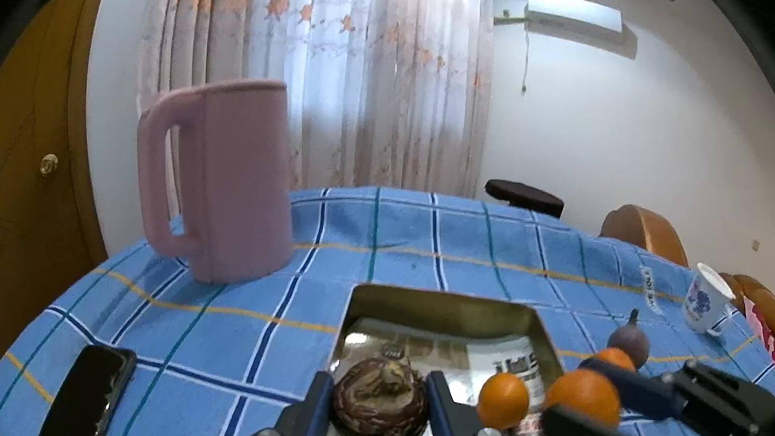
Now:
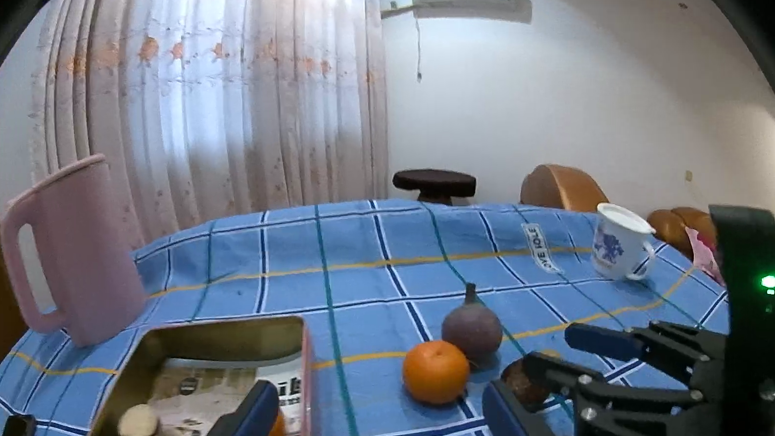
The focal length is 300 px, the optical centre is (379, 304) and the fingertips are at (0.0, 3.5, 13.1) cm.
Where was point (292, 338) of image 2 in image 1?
[501, 322]
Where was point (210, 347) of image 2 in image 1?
[408, 314]
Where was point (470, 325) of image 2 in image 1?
[635, 344]
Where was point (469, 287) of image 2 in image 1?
[632, 313]
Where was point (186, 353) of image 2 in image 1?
[386, 316]
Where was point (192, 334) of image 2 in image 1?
[400, 298]
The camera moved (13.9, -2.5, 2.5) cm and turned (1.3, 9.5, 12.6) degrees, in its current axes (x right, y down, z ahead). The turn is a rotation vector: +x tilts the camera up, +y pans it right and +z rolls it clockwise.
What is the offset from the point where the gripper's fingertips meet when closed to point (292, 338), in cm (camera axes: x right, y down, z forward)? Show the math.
Same point in image 1: (501, 322)
Lens distortion: too large to triangulate
Estimated depth: about 22.4 cm
Right of the camera: about -6.7 cm
Down from the camera: about 2.6 cm
Offset = (right, down, depth) - fingertips = (-6.7, 2.6, 22.4) - (0.0, 3.5, 13.1) = (-6.7, -0.9, 9.3) cm
Would closing now pinch that exact spot? no
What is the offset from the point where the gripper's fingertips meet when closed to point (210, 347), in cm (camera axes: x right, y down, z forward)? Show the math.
Same point in image 1: (408, 314)
Lens distortion: too large to triangulate
Estimated depth: about 21.9 cm
Right of the camera: about -13.9 cm
Down from the camera: about 3.6 cm
Offset = (right, down, depth) - fingertips = (-13.9, 3.6, 21.9) - (0.0, 3.5, 13.1) = (-13.9, 0.1, 8.8) cm
Would closing now pinch that exact spot? no
